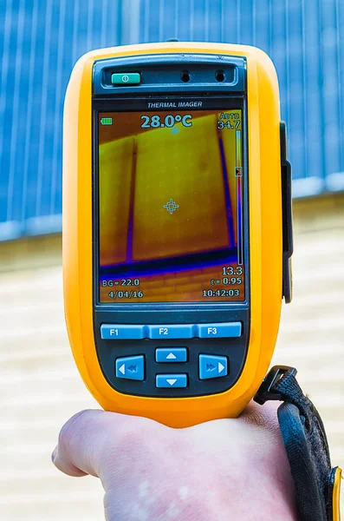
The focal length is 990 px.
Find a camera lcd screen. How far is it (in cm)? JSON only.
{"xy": [171, 206], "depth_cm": 39.5}
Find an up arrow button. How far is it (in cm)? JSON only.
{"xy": [171, 354], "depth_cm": 39.1}
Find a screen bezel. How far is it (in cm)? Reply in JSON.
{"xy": [142, 107], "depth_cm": 40.4}
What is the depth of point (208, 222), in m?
0.395
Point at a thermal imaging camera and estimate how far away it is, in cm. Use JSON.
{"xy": [175, 227], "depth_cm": 39.4}
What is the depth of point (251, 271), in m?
0.390
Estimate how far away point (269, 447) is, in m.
0.361
